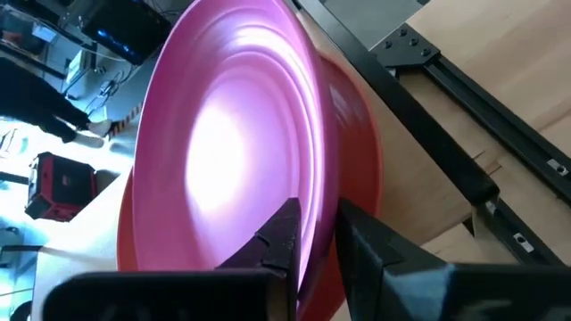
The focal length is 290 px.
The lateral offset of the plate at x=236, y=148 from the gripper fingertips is 4.5 cm to the left.
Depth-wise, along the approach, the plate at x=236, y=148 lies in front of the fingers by 7.9 cm.
